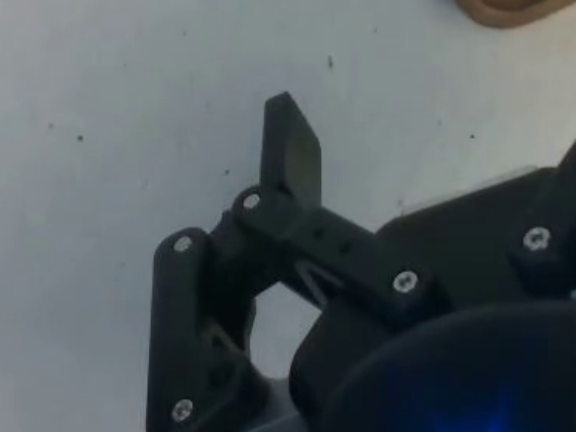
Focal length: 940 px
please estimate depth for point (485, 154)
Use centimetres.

39.3 cm.

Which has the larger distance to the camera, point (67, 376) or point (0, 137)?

Point (67, 376).

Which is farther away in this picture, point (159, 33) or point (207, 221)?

Point (207, 221).

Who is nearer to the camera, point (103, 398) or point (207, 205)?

Point (207, 205).

